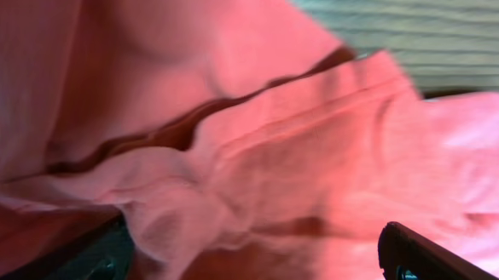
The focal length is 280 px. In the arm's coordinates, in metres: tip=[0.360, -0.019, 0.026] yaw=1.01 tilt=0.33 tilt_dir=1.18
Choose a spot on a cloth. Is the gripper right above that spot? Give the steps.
Cloth: at (164, 155)
Spot straight below the gripper: (233, 181)
Error right in the image ~ -0.027 m
Error up in the image ~ 0.017 m
Image right, in the arm's axes = (cos(yaw), sin(yaw)) = (cos(1.01), sin(1.01)) = (0.532, 0.847)
Image up, in the arm's axes = (-sin(yaw), cos(yaw)) = (-0.847, 0.532)
Move = error right * image right + error up * image up = -0.027 * (0.532, 0.847) + 0.017 * (-0.847, 0.532) = (-0.029, -0.014) m
Goal = tip + move = (0.360, -0.019) + (-0.029, -0.014) = (0.331, -0.033) m
Distance to move = sqrt((-0.029)**2 + (-0.014)**2) = 0.032 m
Lined up (within 0.02 m)? 0.032 >= 0.02, so no
